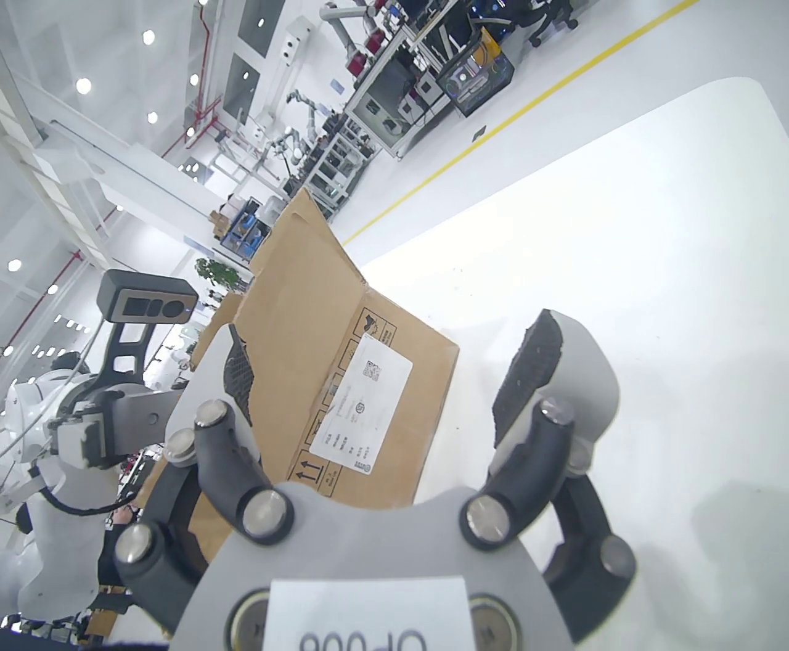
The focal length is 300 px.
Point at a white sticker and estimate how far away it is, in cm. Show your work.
Pixel: (354, 426)
Opposite edges: (338, 463), (391, 349)
Span in the image = sqrt((391 - 338)^2 + (463 - 349)^2) = 126 px
Physical span ≈ 12.9 cm
Depth = focal length * physical span / span in the image = 300 * 12.9 / 126 = 30.7 cm
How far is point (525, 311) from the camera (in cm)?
33.5
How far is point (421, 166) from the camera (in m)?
2.90
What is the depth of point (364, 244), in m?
3.15
